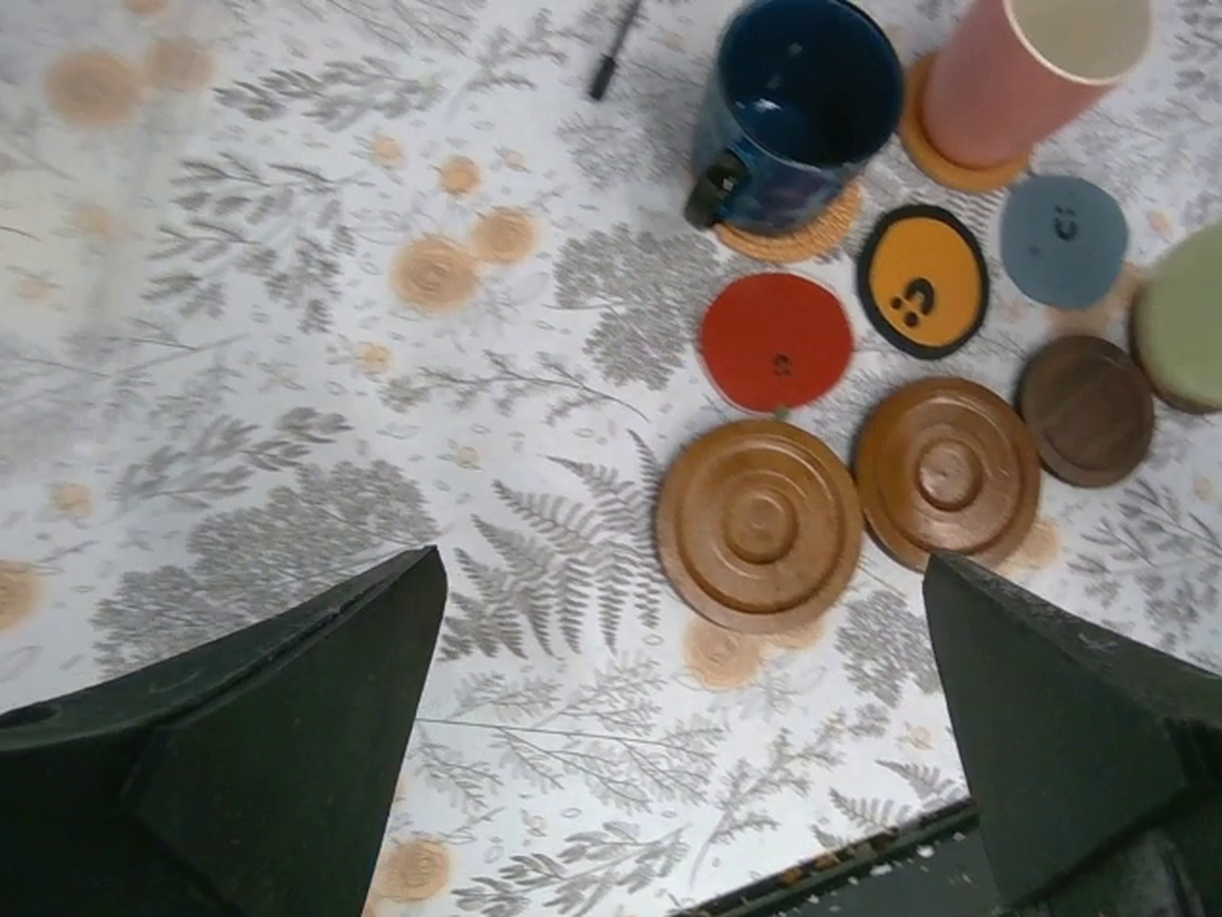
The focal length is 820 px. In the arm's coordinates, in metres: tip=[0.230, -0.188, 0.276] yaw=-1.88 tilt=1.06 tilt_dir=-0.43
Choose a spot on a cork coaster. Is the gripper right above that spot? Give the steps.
Cork coaster: at (804, 243)
Spot straight below the gripper: (575, 594)
Error right in the image ≈ 0.120 m
Error up in the image ≈ 0.190 m
Image right, in the arm's axes = (cos(yaw), sin(yaw)) = (cos(-1.88), sin(-1.88)) = (-0.304, -0.953)
Image up, in the arm's axes = (-sin(yaw), cos(yaw)) = (0.953, -0.304)
Move = error right · image right + error up · image up = 0.120 · (-0.304, -0.953) + 0.190 · (0.953, -0.304) = (0.145, -0.172) m
New position = tip + move = (0.230, -0.188) + (0.145, -0.172) = (0.375, -0.360) m
Length of the move = √(0.145² + (-0.172)²) = 0.225 m
Lined up (within 0.02 m)? 0.225 ≥ 0.02, so no
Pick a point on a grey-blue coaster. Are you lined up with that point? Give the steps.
Grey-blue coaster: at (1062, 234)
Spot straight below the gripper: (575, 594)
Error right in the image ≈ 0.284 m
Error up in the image ≈ 0.215 m
Image right, in the arm's axes = (cos(yaw), sin(yaw)) = (cos(-1.88), sin(-1.88)) = (-0.304, -0.953)
Image up, in the arm's axes = (-sin(yaw), cos(yaw)) = (0.953, -0.304)
Move = error right · image right + error up · image up = 0.284 · (-0.304, -0.953) + 0.215 · (0.953, -0.304) = (0.119, -0.336) m
New position = tip + move = (0.230, -0.188) + (0.119, -0.336) = (0.349, -0.524) m
Length of the move = √(0.119² + (-0.336)²) = 0.356 m
Lined up (within 0.02 m)? 0.356 ≥ 0.02, so no
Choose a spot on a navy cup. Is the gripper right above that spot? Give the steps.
Navy cup: at (804, 86)
Spot straight below the gripper: (575, 594)
Error right in the image ≈ 0.108 m
Error up in the image ≈ 0.260 m
Image right, in the arm's axes = (cos(yaw), sin(yaw)) = (cos(-1.88), sin(-1.88)) = (-0.304, -0.953)
Image up, in the arm's axes = (-sin(yaw), cos(yaw)) = (0.953, -0.304)
Move = error right · image right + error up · image up = 0.108 · (-0.304, -0.953) + 0.260 · (0.953, -0.304) = (0.215, -0.182) m
New position = tip + move = (0.230, -0.188) + (0.215, -0.182) = (0.445, -0.370) m
Length of the move = √(0.215² + (-0.182)²) = 0.282 m
Lined up (within 0.02 m)? 0.282 ≥ 0.02, so no
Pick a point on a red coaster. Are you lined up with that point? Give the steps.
Red coaster: at (776, 333)
Spot straight below the gripper: (575, 594)
Error right in the image ≈ 0.104 m
Error up in the image ≈ 0.139 m
Image right, in the arm's axes = (cos(yaw), sin(yaw)) = (cos(-1.88), sin(-1.88)) = (-0.304, -0.953)
Image up, in the arm's axes = (-sin(yaw), cos(yaw)) = (0.953, -0.304)
Move = error right · image right + error up · image up = 0.104 · (-0.304, -0.953) + 0.139 · (0.953, -0.304) = (0.101, -0.141) m
New position = tip + move = (0.230, -0.188) + (0.101, -0.141) = (0.331, -0.329) m
Length of the move = √(0.101² + (-0.141)²) = 0.173 m
Lined up (within 0.02 m)? 0.173 ≥ 0.02, so no
